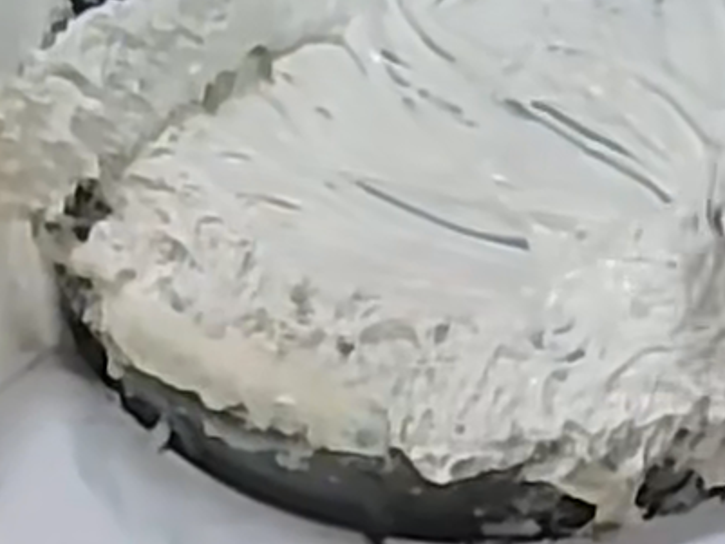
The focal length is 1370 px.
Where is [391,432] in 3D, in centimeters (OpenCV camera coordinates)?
(0.7, 3.8, 33.0)

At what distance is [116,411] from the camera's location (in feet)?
1.29

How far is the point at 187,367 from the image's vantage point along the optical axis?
0.35 m

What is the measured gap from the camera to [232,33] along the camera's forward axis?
1.348 ft

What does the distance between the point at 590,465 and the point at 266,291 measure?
3.67 inches

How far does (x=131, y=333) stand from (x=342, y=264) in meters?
0.06

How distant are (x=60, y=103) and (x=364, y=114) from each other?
0.09 meters

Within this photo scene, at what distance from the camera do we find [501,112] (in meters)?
0.40

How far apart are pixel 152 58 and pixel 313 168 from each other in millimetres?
54

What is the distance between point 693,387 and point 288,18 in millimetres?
179

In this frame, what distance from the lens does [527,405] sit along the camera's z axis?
12.75 inches

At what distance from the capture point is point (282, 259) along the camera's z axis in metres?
0.36

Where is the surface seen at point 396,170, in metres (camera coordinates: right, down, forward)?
(0.010, -0.029, 0.397)

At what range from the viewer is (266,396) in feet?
1.12

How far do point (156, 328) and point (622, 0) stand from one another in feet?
0.57

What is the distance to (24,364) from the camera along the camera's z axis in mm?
402

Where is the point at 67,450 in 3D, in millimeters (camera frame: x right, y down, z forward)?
(-77, 47, 385)

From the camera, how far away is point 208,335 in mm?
354
